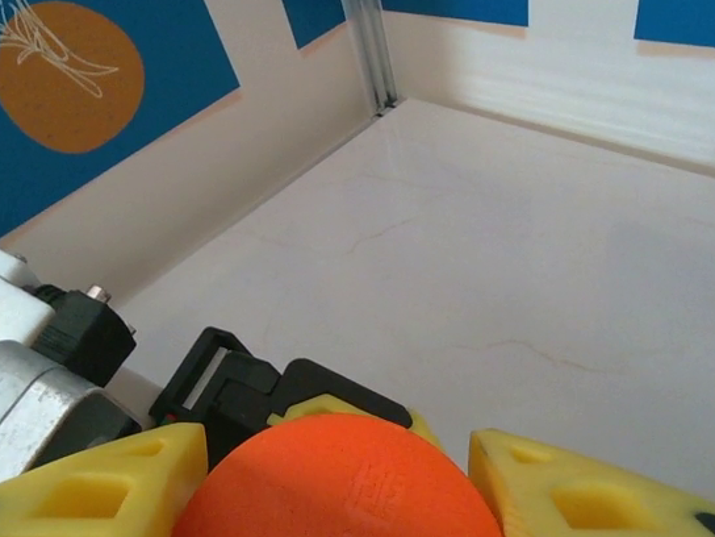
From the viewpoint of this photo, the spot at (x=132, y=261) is 70 centimetres away.
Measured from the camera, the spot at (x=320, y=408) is 14 centimetres away.
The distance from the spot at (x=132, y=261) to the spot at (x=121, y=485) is 70 centimetres.
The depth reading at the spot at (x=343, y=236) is 63 centimetres.
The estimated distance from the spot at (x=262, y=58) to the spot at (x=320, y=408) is 67 centimetres.
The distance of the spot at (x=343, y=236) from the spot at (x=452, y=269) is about 15 centimetres.
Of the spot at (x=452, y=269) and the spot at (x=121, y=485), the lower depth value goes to the spot at (x=121, y=485).
